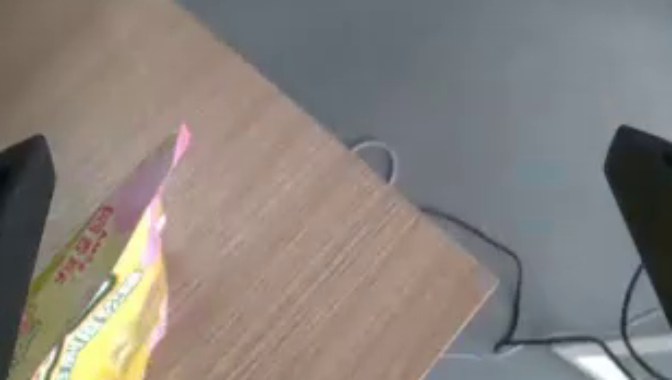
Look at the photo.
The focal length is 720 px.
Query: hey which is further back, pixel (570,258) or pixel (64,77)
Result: Pixel (570,258).
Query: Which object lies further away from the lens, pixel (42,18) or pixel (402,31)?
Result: Pixel (402,31).
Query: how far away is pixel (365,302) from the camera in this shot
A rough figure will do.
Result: Approximately 40 centimetres.
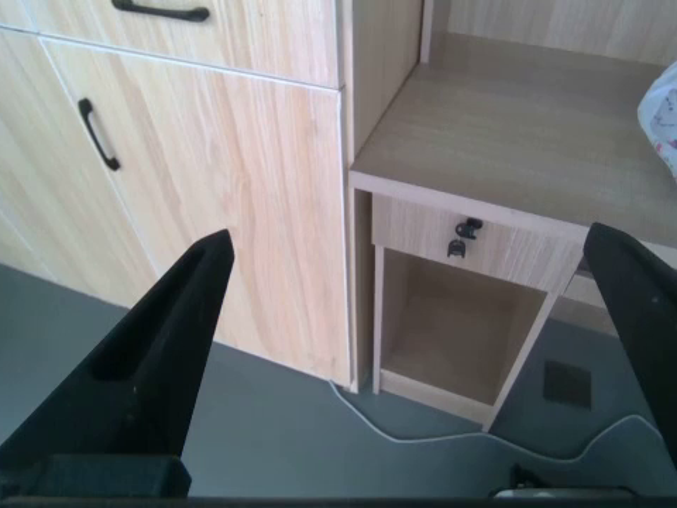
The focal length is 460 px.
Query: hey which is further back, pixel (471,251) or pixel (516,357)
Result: Pixel (516,357).
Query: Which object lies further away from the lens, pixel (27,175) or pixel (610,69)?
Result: Pixel (27,175).
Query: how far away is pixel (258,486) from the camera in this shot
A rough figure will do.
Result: Approximately 96 centimetres.
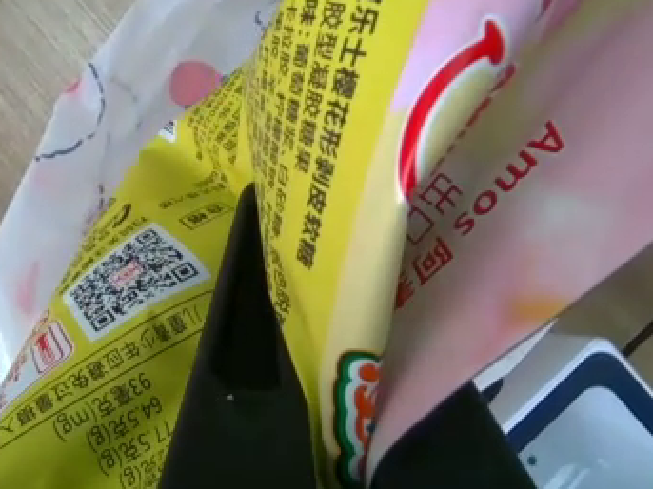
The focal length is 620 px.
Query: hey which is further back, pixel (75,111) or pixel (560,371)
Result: Pixel (560,371).
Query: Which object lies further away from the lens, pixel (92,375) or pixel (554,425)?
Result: Pixel (554,425).
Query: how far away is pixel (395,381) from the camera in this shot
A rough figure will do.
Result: Approximately 7 centimetres.
